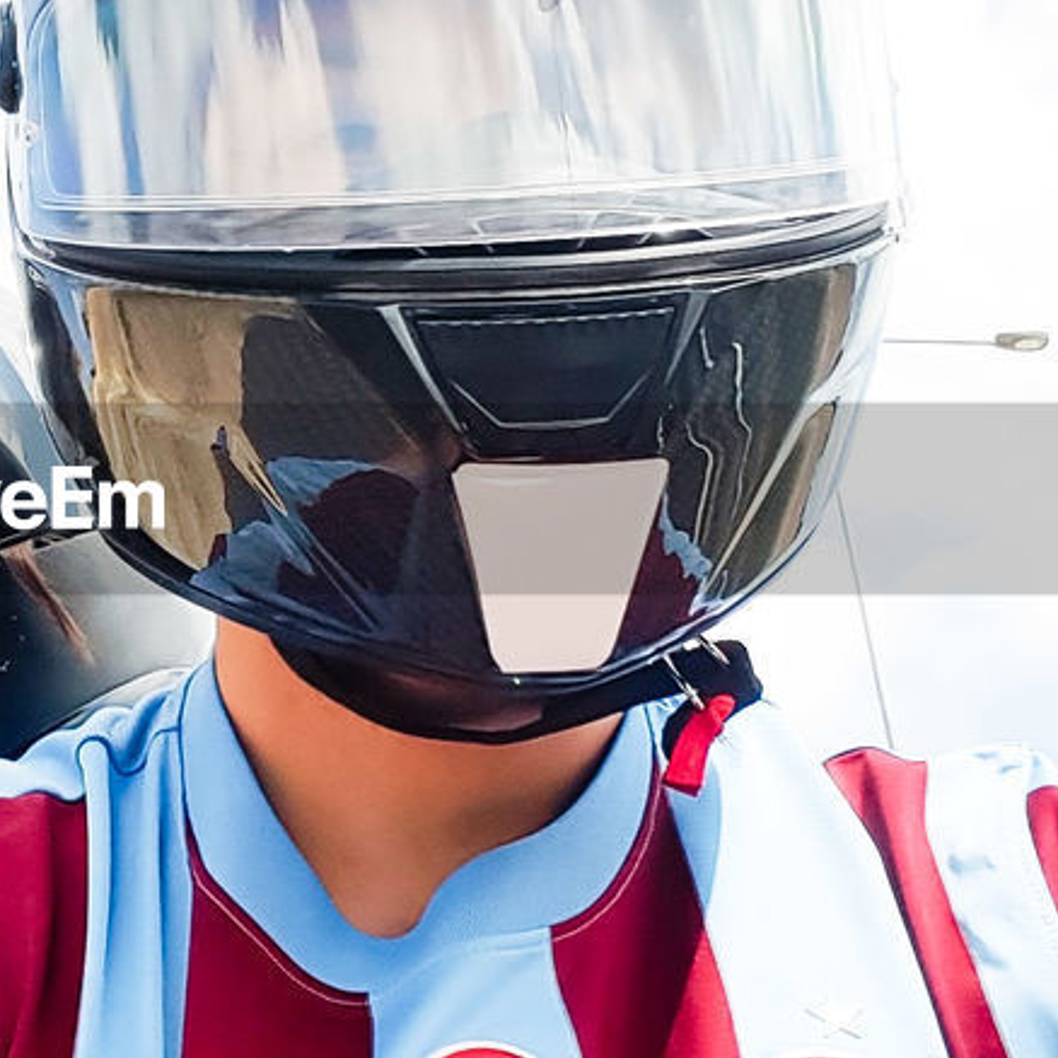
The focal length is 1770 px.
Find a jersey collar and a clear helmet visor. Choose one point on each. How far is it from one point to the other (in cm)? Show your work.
Jersey collar: at (457, 904), depth ≈ 50.5 cm
Clear helmet visor: at (452, 47), depth ≈ 51.7 cm
Difference in the image plane ≈ 24.8 cm
Depth difference = 51.7 - 50.5 = 1.2 cm
Straight-line distance = √(difference in the image plane² + depth difference²) = √(24.8² + 1.2²) = 24.8 cm
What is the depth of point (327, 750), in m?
0.533
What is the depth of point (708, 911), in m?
0.514
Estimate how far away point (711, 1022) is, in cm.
49.0
